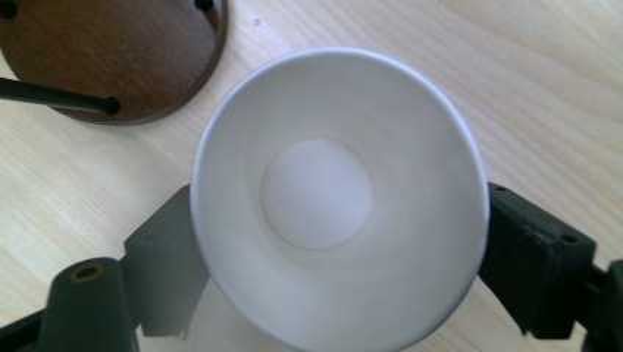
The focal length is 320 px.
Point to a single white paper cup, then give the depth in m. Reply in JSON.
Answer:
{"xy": [338, 191], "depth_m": 0.140}

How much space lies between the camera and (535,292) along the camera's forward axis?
6.7 centimetres

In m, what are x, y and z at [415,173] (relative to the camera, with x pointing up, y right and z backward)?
(0.001, 0.032, -0.097)

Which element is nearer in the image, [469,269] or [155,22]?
[469,269]

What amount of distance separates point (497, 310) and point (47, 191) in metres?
0.234

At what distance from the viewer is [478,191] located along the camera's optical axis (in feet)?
0.248

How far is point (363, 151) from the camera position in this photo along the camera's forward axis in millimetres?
127

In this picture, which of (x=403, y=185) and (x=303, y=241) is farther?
(x=303, y=241)

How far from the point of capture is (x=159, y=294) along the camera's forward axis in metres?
0.066

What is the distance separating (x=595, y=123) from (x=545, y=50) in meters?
0.043

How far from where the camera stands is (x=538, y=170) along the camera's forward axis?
154 mm

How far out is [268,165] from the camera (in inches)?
5.38

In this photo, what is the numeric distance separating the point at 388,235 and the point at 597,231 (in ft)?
0.399

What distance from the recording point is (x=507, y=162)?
6.07 inches

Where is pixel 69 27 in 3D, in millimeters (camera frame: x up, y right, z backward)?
(68, -110, -144)

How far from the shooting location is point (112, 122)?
0.487ft

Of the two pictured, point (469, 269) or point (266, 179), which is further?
point (266, 179)

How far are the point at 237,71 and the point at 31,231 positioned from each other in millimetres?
133
